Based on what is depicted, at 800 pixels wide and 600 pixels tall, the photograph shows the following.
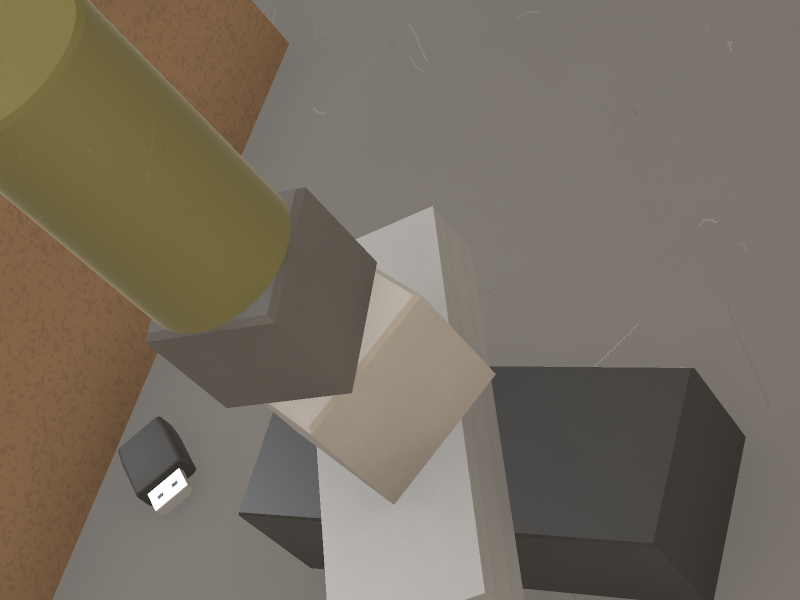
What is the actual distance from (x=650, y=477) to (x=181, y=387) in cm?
21.5

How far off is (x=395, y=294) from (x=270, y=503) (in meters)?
0.103

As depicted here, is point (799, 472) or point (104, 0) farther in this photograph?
point (104, 0)

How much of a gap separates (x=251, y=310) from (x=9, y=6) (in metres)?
0.083

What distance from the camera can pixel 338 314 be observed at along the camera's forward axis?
0.371 meters

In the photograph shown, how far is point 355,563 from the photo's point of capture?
40.2cm

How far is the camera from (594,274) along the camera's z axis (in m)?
0.498

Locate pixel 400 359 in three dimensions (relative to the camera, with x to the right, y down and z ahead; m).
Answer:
(0.000, 0.014, 0.384)

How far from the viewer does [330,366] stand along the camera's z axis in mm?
365

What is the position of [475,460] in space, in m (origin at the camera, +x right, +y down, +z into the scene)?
(0.019, 0.041, 0.407)

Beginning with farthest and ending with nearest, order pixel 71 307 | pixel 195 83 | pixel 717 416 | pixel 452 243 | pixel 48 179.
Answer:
pixel 195 83, pixel 71 307, pixel 452 243, pixel 717 416, pixel 48 179

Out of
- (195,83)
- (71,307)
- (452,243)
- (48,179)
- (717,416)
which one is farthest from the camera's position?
(195,83)

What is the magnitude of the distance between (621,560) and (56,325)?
0.225 metres

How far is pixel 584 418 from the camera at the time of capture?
1.379 feet

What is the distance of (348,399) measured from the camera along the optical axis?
0.378m

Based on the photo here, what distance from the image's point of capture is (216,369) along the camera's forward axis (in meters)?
0.372

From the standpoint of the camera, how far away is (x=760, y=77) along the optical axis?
0.505 m

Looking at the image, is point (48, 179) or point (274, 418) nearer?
point (48, 179)

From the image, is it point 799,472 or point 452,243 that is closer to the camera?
point 799,472

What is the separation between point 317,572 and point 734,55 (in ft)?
0.694

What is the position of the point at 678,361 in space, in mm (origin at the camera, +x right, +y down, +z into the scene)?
(81, 18, 465)

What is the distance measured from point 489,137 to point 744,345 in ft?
0.444

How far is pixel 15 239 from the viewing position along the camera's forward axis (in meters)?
0.523
